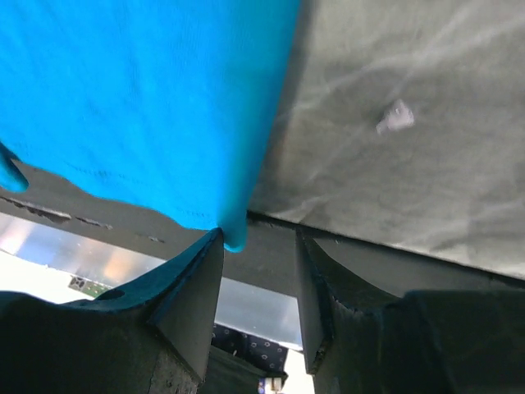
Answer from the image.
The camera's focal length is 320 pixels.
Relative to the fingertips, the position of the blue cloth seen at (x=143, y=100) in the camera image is higher.
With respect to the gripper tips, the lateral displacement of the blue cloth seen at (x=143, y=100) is 3.3 centimetres to the left.
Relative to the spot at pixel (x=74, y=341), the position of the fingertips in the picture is higher.
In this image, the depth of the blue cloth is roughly 9.6 centimetres.
